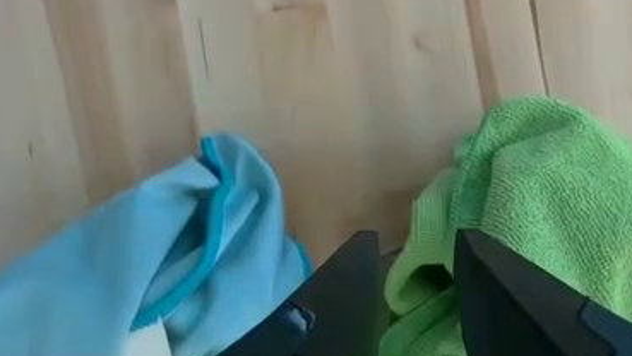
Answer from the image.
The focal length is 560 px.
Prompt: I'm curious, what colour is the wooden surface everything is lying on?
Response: The wooden surface is a light tan colour.

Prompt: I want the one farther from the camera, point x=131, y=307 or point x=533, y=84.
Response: point x=533, y=84

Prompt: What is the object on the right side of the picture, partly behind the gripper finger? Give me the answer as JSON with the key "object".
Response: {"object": "cloth"}

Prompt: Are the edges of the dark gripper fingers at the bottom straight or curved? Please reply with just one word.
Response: Straight

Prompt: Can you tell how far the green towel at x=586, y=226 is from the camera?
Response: about 21.7 centimetres

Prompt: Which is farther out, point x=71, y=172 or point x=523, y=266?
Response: point x=71, y=172

